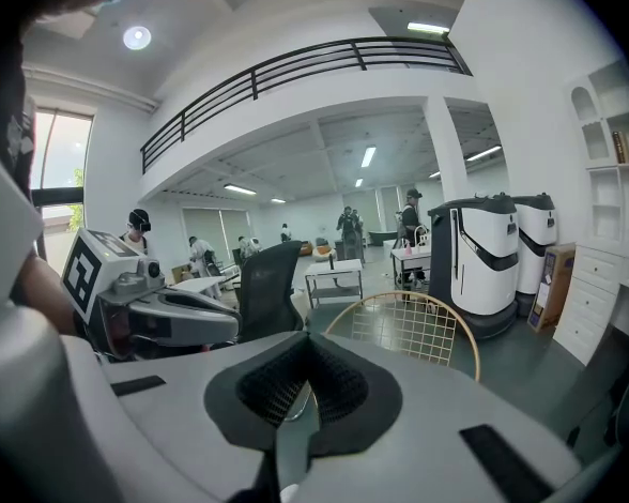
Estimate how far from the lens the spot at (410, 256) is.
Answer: 1.90m
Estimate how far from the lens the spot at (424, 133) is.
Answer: 2.28m
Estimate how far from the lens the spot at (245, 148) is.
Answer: 2.49m
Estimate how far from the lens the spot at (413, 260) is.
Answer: 1.89m
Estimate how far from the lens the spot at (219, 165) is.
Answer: 2.79m
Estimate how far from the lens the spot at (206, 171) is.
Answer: 2.94m
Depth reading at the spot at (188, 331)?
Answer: 0.12m
